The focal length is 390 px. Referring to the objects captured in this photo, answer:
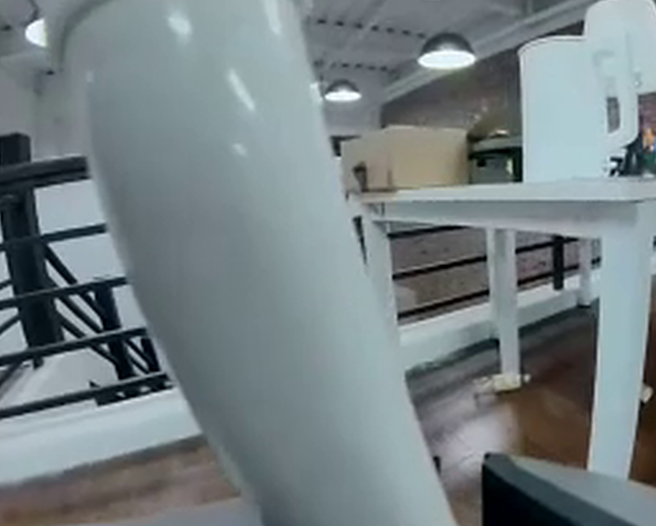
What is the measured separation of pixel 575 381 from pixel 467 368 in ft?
1.476

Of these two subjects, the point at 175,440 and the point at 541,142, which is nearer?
the point at 541,142

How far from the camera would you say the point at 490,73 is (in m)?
4.225

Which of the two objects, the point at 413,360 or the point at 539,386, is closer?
the point at 539,386

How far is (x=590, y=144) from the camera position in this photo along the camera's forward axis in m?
0.458

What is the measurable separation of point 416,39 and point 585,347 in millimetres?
5143

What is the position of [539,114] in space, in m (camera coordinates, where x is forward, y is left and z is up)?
(0.510, -0.311, 0.237)

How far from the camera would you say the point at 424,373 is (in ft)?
5.063

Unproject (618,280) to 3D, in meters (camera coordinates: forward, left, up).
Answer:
(0.373, -0.343, -0.022)

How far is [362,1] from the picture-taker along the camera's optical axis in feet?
13.468

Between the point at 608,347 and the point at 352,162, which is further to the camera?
the point at 352,162

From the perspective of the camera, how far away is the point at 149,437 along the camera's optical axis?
133.9 cm

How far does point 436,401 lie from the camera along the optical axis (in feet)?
4.304

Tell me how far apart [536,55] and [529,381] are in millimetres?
1152

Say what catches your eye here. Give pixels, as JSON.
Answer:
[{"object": "thick white handle", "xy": [203, 137]}]

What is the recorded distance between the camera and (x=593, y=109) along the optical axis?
17.68 inches

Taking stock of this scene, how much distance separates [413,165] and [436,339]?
1.040 m

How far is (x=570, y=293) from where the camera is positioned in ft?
6.249
